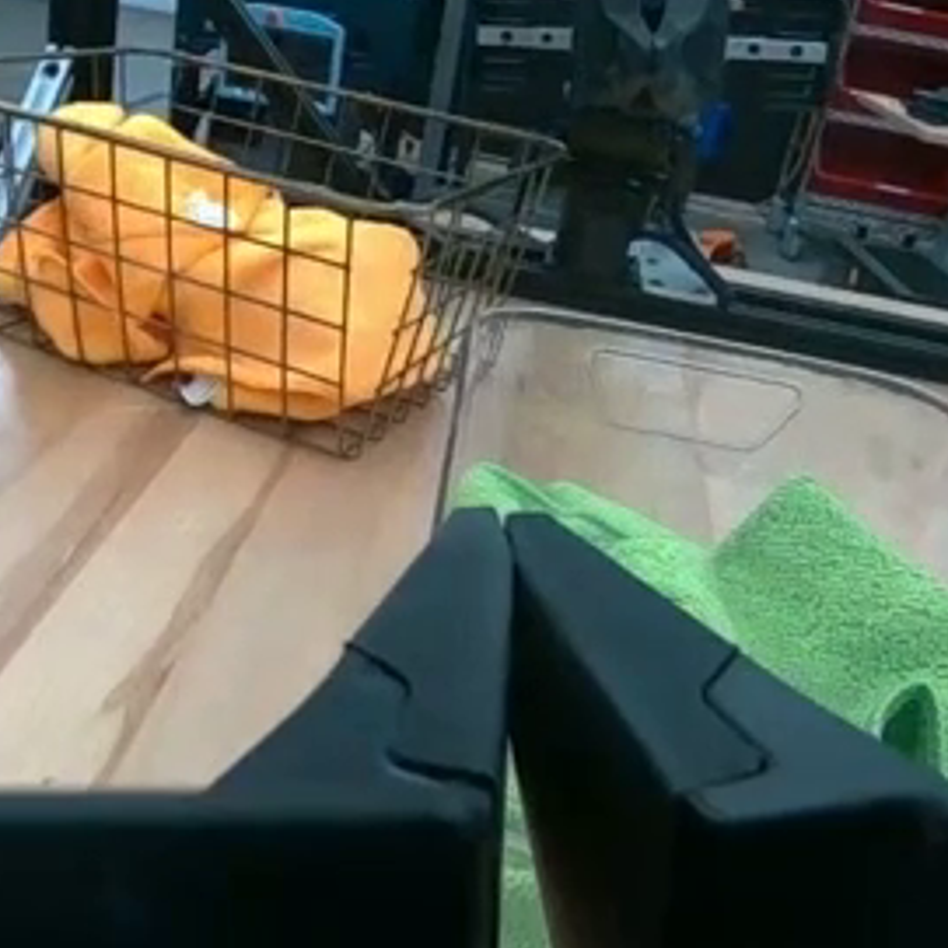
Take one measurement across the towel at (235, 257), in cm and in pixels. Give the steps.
Physical span: about 9.7 cm
Edge pixels: (183, 377), (268, 185)
Apparent span = sqrt((268 - 183)^2 + (377 - 185)^2) = 210 px
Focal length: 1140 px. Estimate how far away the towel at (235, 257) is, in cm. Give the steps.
Depth = focal length * physical span / apparent span = 1140 * 9.7 / 210 = 52.7 cm
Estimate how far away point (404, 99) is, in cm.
264.7
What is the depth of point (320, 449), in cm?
50.2
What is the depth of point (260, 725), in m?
0.34
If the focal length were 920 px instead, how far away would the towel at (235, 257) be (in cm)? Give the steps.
Depth = focal length * physical span / apparent span = 920 * 9.7 / 210 = 42.5 cm
